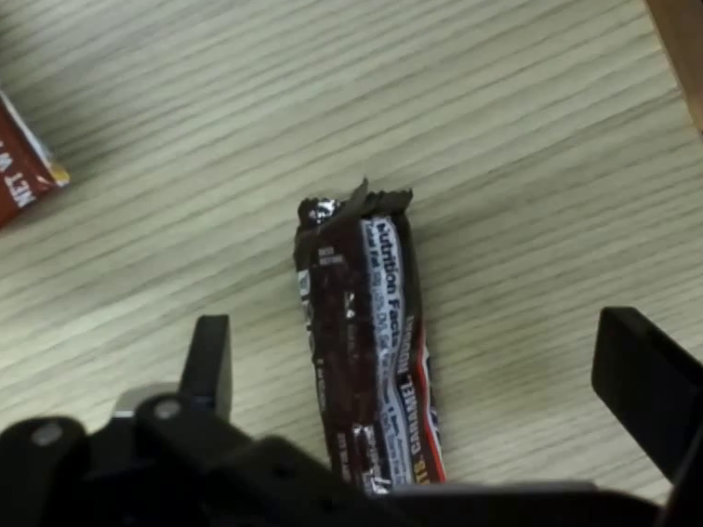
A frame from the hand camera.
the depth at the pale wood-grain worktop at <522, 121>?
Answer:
It's 0.213 m away.
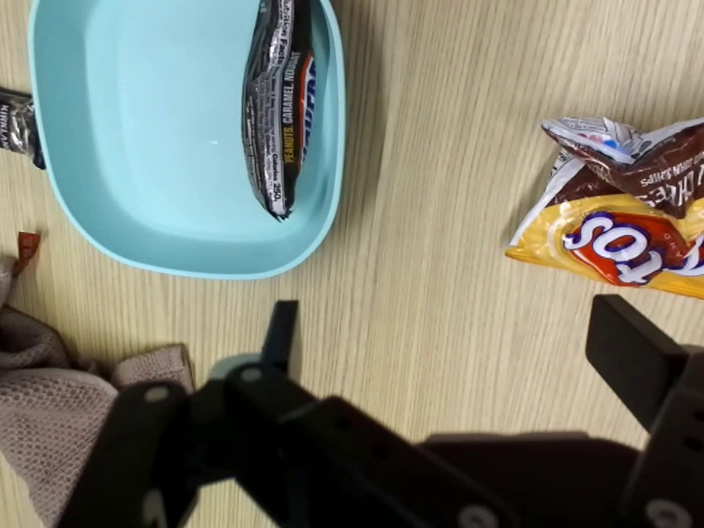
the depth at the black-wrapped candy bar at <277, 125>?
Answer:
It's 0.278 m away.
